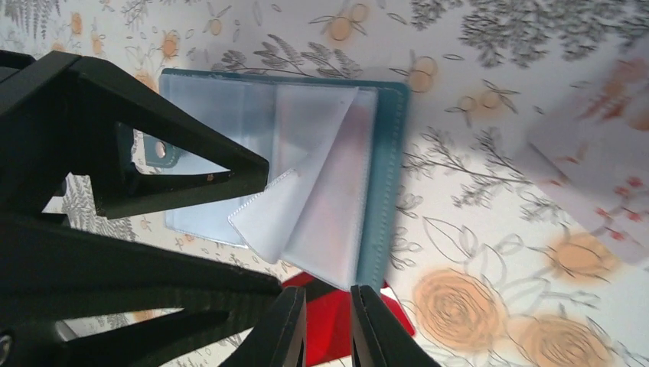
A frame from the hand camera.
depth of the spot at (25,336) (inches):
3
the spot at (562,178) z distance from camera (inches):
5
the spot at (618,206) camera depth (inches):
4
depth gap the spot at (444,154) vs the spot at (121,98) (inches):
1
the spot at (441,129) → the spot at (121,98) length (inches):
5
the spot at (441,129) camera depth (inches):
5
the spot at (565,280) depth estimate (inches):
5
